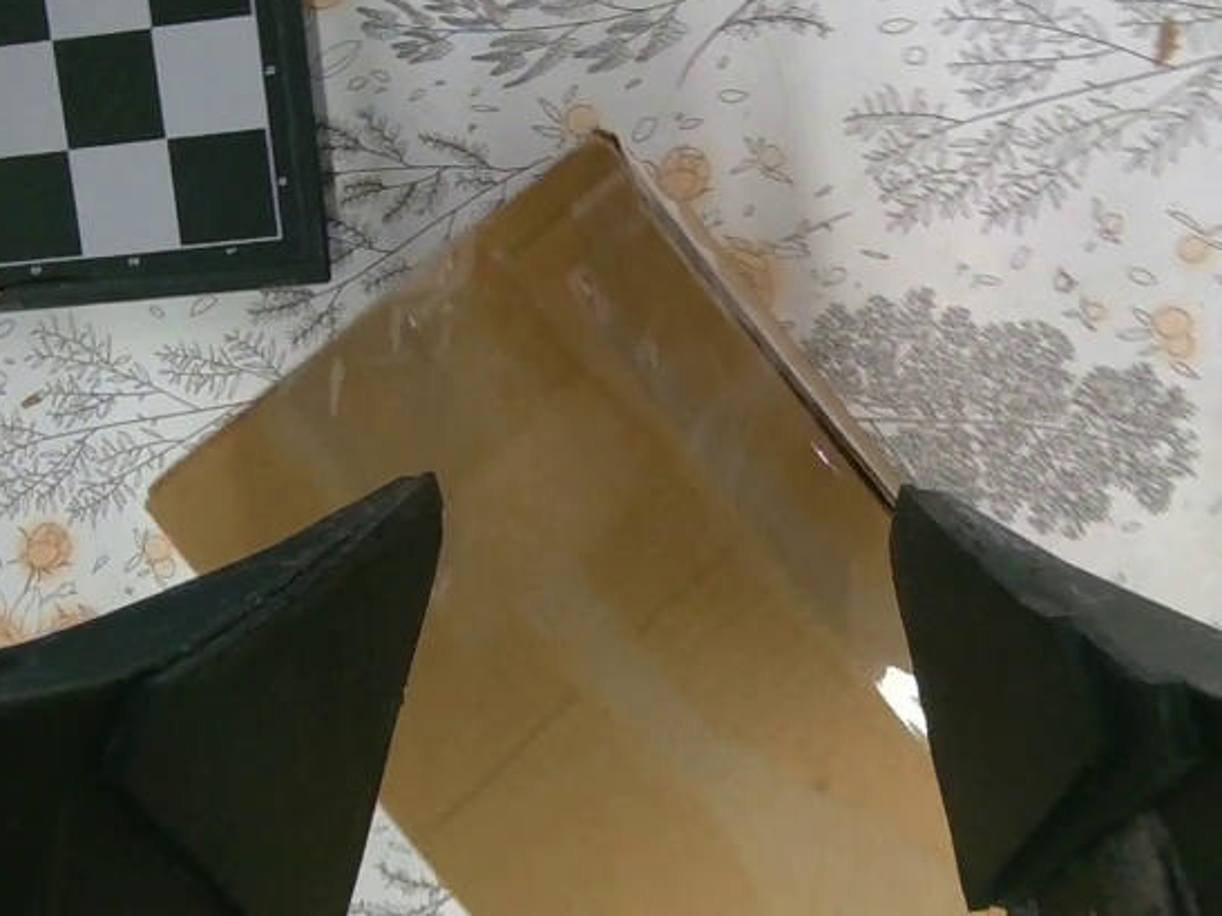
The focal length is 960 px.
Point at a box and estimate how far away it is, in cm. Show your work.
Pixel: (664, 760)
Edges: (398, 820), (871, 449)
Size in pixels = sqrt((871 - 398)^2 + (820 - 449)^2) = 601 px
Physical size ≈ 11.0 cm
Distance = focal length * physical size / size in pixels = 960 * 11.0 / 601 = 17.6 cm
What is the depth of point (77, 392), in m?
0.350
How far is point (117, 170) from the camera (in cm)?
31.7
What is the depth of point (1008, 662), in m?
0.098
